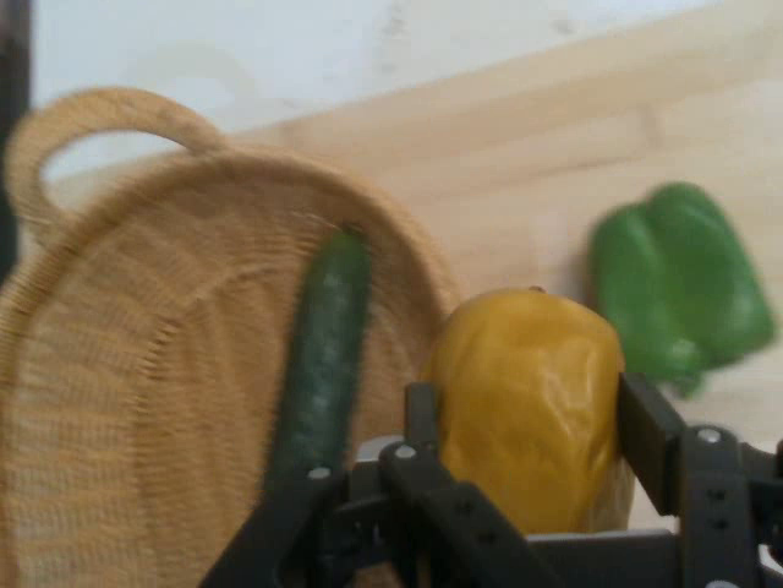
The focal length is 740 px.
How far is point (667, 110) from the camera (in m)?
0.368
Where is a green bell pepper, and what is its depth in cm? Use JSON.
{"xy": [675, 282], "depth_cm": 29.3}
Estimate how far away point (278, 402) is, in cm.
35.3
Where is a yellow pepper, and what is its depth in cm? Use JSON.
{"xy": [523, 368], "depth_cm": 17.0}
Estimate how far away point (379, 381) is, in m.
0.377
